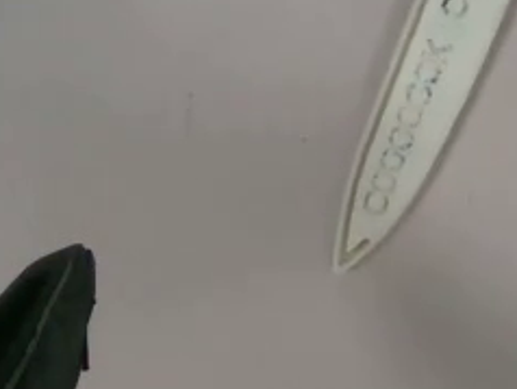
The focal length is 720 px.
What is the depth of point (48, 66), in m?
0.232
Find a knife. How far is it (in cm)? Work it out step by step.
Location: (431, 96)
Opposite edges: (389, 65), (469, 99)
Size in pixels = sqrt((469 - 389)^2 + (99 - 65)^2) = 87 px
Physical size ≈ 2.6 cm
Distance = focal length * physical size / size in pixels = 720 * 2.6 / 87 = 21.5 cm
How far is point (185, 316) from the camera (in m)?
0.228
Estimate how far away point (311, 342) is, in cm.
22.2
